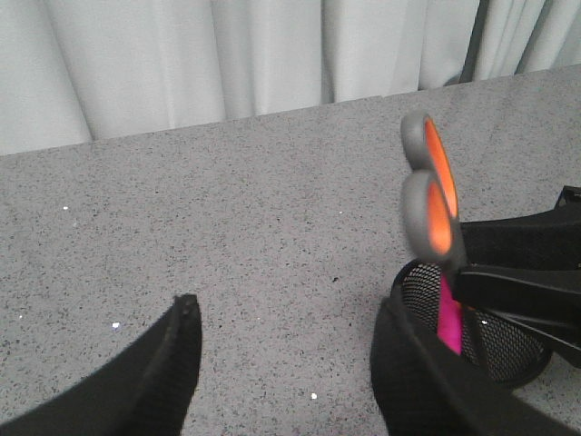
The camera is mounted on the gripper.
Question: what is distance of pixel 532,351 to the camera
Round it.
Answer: Around 26 cm

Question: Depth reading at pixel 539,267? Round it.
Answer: Around 22 cm

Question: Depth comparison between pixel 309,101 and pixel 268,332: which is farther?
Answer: Pixel 309,101

